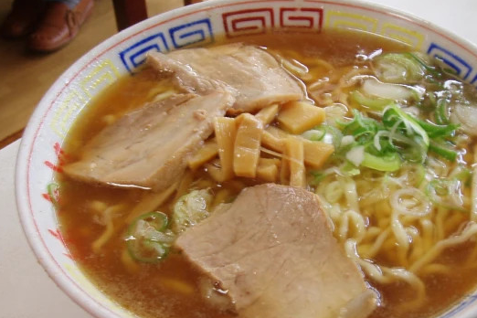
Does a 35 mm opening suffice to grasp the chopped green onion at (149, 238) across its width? Yes
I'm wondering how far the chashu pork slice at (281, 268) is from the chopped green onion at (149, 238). Around 55 mm
